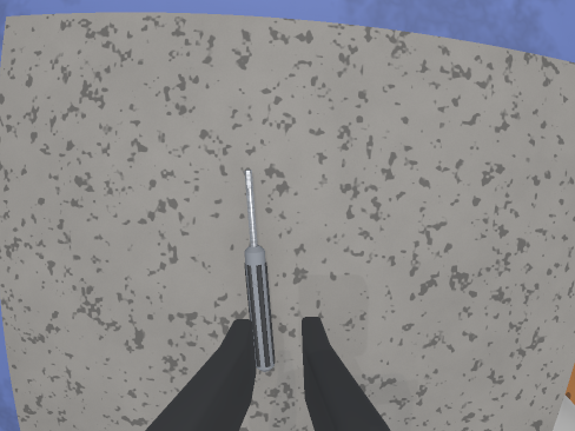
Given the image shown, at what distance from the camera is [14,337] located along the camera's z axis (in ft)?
0.943

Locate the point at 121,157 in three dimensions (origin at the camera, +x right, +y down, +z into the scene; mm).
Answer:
(-97, -33, 265)

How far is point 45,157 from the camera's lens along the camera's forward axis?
0.265 m

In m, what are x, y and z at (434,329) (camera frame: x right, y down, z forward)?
(0.091, 0.072, 0.283)

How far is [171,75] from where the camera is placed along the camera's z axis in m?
0.257

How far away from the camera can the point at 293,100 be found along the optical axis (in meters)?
0.259

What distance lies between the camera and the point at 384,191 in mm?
267

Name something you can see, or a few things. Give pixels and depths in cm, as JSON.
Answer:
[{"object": "screwdriver", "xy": [258, 289], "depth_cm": 26.6}]

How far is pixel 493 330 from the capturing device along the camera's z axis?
28.3cm

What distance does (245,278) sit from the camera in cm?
27.1

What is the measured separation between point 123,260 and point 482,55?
24.8 centimetres

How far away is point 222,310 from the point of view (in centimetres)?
28.1

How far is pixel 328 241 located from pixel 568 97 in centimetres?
17.8
